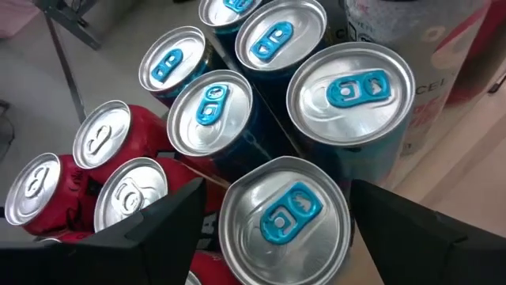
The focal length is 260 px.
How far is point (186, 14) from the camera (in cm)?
202.0
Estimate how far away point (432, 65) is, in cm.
11.2
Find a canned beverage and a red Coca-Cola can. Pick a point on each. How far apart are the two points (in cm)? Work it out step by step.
Canned beverage: at (182, 56), depth ≈ 16.0 cm
Red Coca-Cola can: at (122, 133), depth ≈ 17.5 cm
Offset across the image ≈ 6.6 cm
Depth offset = 17.5 - 16.0 = 1.5 cm
Distance = sqrt(offset across the image^2 + depth offset^2) = sqrt(6.6^2 + 1.5^2) = 6.8 cm
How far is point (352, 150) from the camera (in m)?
0.101
